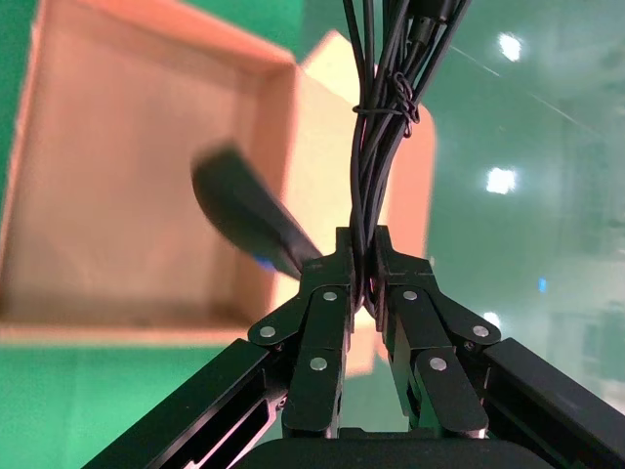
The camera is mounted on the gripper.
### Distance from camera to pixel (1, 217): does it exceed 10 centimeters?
yes

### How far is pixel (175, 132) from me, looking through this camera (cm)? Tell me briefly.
Depth: 31.8 centimeters.

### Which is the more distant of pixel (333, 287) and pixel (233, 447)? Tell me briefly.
Pixel (333, 287), it's more distant.

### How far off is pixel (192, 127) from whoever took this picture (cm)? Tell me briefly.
The camera is 32.5 centimeters from pixel (192, 127).

